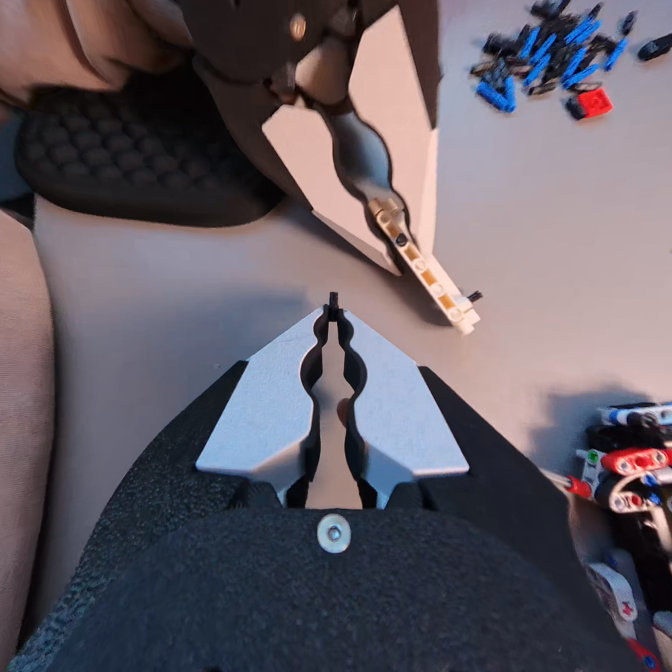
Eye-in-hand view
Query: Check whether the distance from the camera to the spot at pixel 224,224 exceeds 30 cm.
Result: no
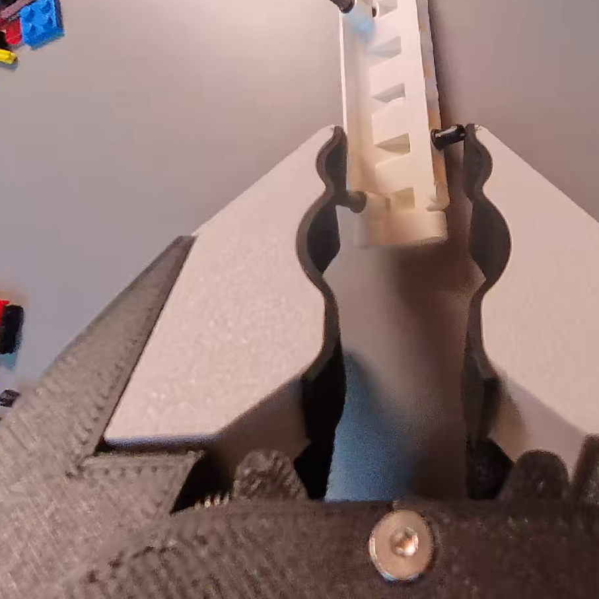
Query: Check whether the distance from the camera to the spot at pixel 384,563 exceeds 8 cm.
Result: no
